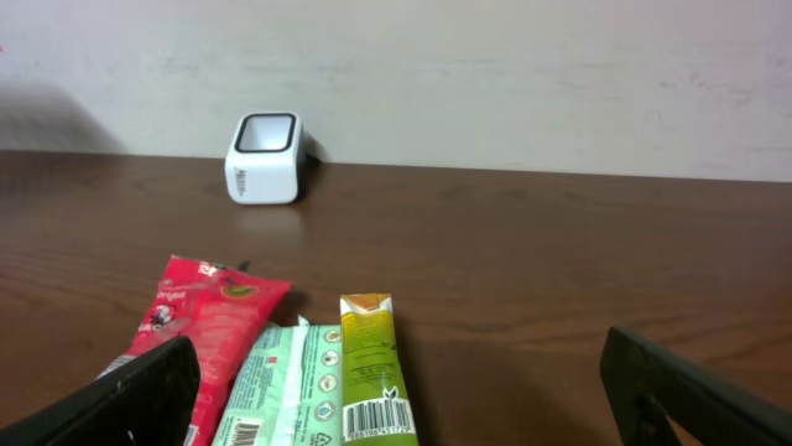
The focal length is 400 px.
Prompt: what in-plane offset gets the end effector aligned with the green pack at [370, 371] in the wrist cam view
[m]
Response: left: 0.013 metres, down: 0.097 metres

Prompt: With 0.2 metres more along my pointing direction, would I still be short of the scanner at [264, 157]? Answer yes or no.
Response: yes

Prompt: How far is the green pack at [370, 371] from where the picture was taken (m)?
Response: 0.222 metres

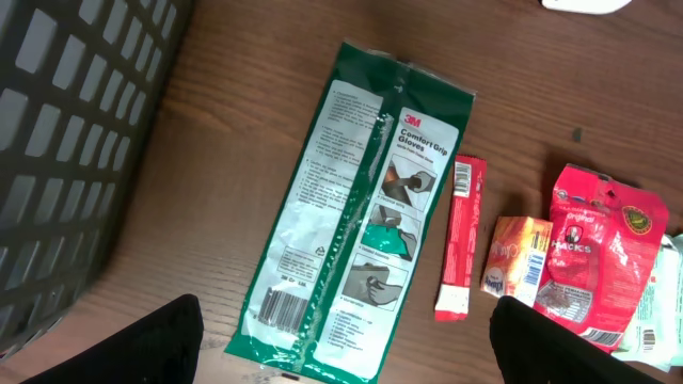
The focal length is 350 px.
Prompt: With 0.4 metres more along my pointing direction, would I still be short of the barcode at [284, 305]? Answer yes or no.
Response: no

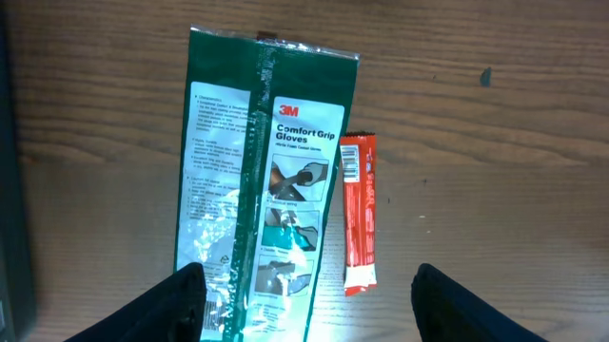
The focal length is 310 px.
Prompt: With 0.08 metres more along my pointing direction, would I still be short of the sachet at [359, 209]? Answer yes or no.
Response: yes

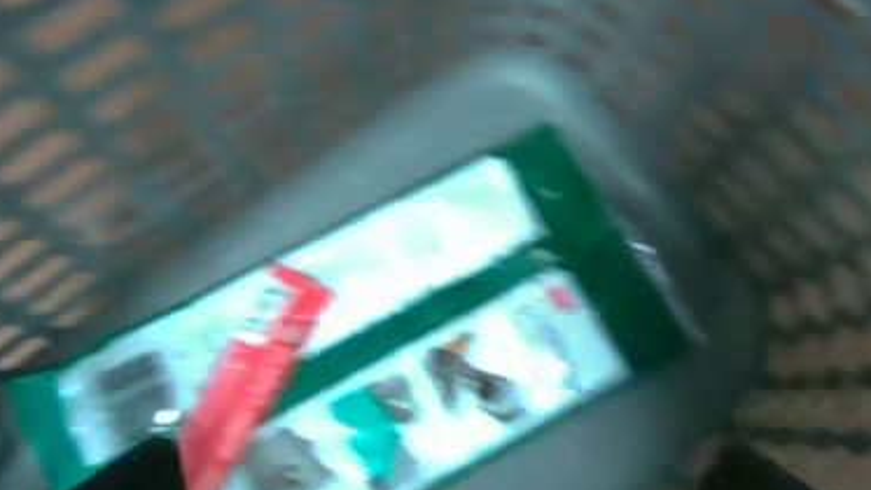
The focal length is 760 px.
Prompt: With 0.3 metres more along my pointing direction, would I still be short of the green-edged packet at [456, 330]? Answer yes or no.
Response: no

